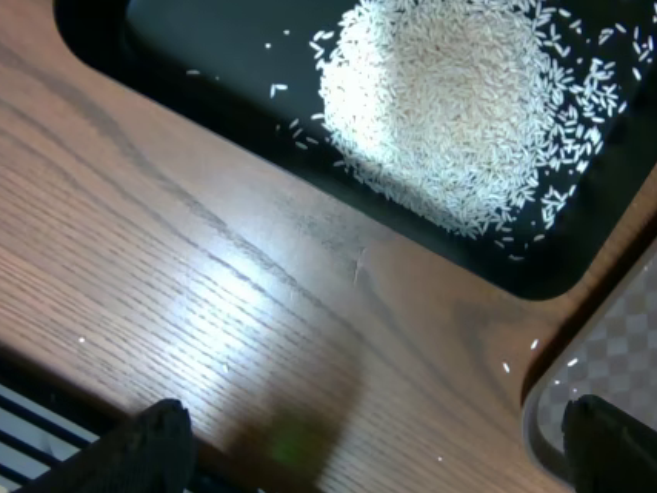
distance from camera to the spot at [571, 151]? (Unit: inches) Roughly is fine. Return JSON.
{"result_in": 10}

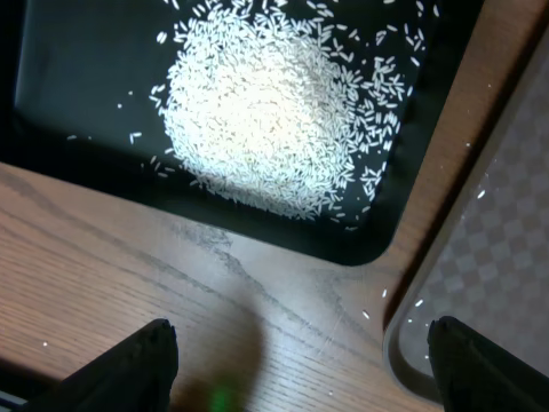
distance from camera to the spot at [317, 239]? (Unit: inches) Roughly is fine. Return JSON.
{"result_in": 10}

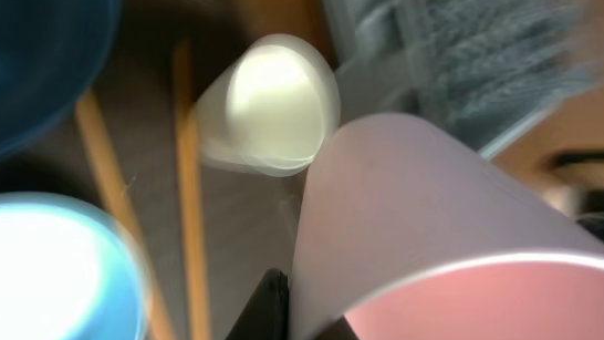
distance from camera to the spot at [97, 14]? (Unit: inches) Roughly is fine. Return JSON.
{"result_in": 7}

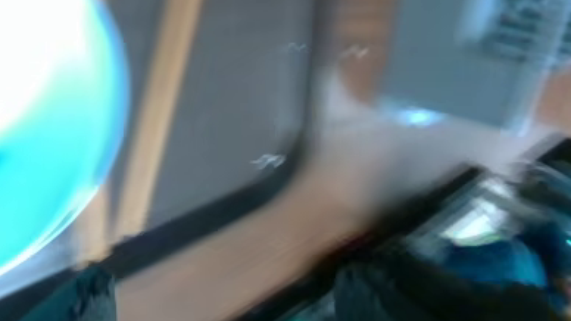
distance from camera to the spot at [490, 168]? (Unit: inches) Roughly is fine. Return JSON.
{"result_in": 25}

